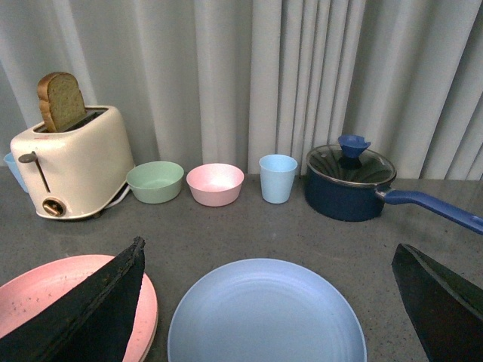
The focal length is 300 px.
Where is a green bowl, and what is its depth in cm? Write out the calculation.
Location: (156, 188)
Endpoints: (127, 182), (181, 182)
Size in the image = 181 - 127 = 54 px
Actual size ≈ 10.8 cm
Distance = focal length × actual size / size in the image = 300 × 10.8 / 54 = 60.0 cm
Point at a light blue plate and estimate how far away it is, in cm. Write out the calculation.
Location: (253, 309)
Endpoints: (176, 310), (352, 310)
Size in the image = 352 - 176 = 176 px
Actual size ≈ 21.5 cm
Distance = focal length × actual size / size in the image = 300 × 21.5 / 176 = 36.6 cm
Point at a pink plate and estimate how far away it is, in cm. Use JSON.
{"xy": [27, 294], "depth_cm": 39.0}
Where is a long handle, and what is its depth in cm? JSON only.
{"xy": [391, 196], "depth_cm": 50.9}
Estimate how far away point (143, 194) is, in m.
0.591
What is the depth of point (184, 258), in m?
0.478
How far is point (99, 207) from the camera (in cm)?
55.4
